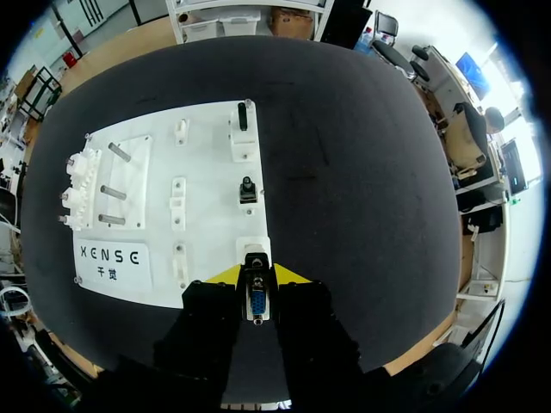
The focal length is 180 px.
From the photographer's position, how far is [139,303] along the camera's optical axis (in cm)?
15.8

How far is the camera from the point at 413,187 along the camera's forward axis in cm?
23.1

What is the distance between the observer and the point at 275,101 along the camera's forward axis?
0.231 meters

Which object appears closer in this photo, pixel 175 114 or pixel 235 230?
pixel 235 230

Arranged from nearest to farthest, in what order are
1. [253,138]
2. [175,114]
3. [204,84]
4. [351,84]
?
[253,138] < [175,114] < [204,84] < [351,84]

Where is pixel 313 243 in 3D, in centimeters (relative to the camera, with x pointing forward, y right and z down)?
(19.9, 5.5, 4.8)

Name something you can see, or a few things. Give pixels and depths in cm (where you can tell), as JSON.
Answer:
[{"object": "white socket block", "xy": [254, 246]}, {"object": "white board", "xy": [207, 172], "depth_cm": 19.5}, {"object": "multi-pin plug", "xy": [256, 303], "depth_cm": 9.9}]

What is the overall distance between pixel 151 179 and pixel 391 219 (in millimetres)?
321

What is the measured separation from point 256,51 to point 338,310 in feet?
1.436

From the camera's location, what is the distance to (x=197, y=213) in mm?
185

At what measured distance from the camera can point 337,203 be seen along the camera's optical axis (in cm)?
21.1

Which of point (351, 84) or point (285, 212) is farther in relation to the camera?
point (351, 84)

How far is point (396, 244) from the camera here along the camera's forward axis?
0.685ft

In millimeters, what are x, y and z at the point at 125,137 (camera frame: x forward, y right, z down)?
(193, -202, -92)

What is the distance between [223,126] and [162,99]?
12.8 cm

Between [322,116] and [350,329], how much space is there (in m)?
0.302

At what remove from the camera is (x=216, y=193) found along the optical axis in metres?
0.191

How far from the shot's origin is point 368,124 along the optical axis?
24.3cm
